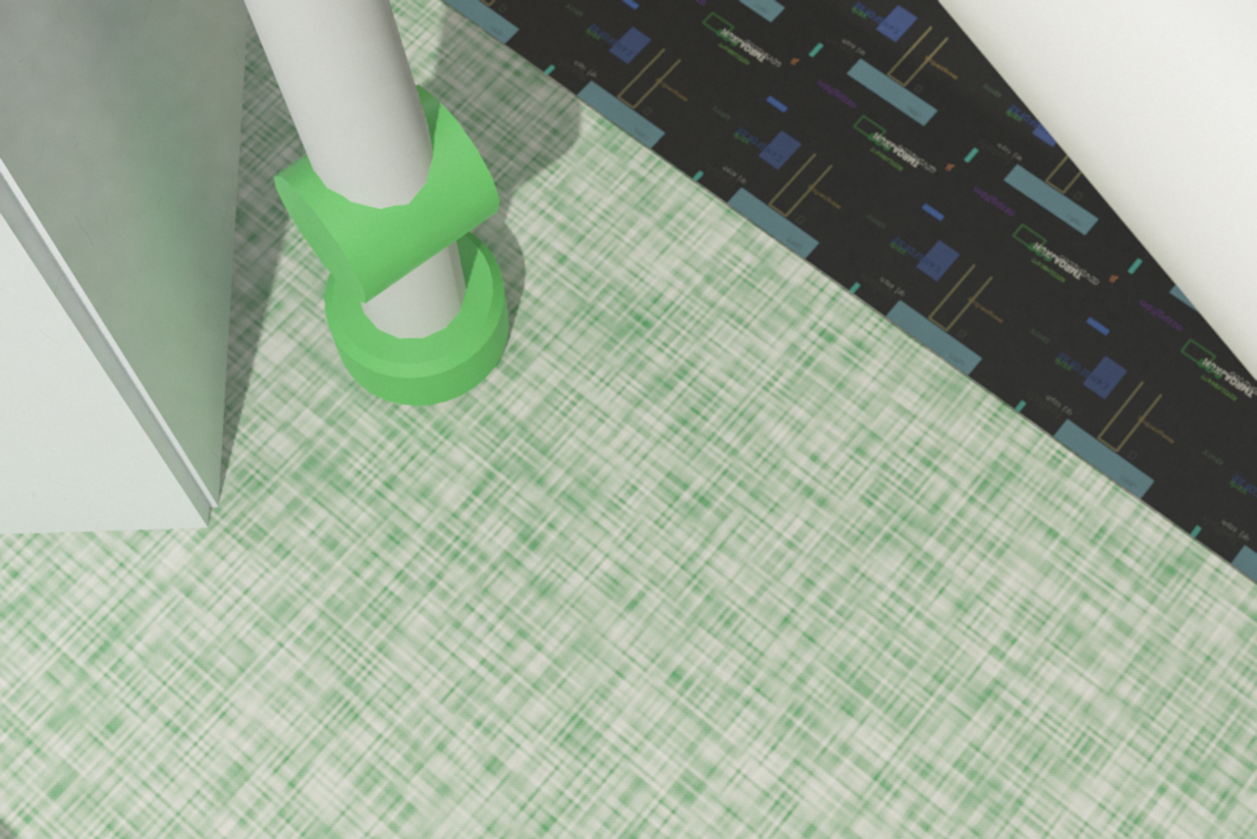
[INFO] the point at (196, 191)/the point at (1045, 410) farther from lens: point at (1045, 410)
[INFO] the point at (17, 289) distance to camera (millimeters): 523
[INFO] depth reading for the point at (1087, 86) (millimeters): 202
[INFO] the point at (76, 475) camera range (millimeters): 656
